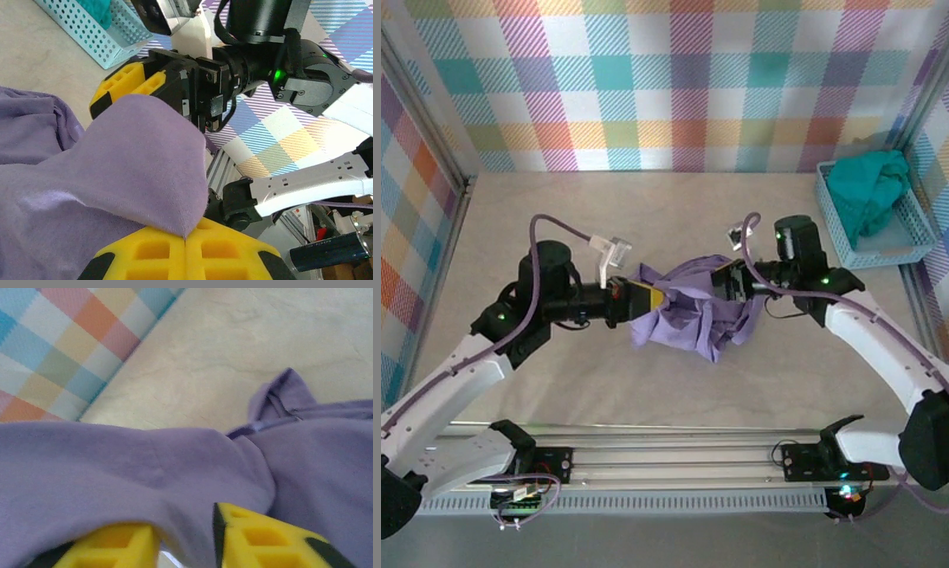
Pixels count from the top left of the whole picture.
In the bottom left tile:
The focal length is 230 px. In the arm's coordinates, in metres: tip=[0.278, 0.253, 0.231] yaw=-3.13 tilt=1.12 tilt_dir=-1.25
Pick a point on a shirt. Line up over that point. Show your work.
Shirt: at (117, 463)
Where the gripper would land: (187, 515)
Gap right in the picture ≈ -0.032 m
Gap up in the picture ≈ 0.025 m
Picture right, in the arm's axes = (cos(yaw), sin(yaw)) = (cos(-3.13), sin(-3.13)) = (-1.000, -0.012)
Picture up, in the arm's axes = (-sin(yaw), cos(yaw)) = (0.012, -1.000)
Move = gap right × picture right + gap up × picture up = -0.032 × (-1.000, -0.012) + 0.025 × (0.012, -1.000) = (0.032, -0.025) m
Goal = tip + move = (0.278, 0.253) + (0.032, -0.025) = (0.310, 0.228) m
Length of the move = √(0.032² + (-0.025)²) = 0.041 m
Already lined up (within 0.02 m)? 0.041 ≥ 0.02, so no
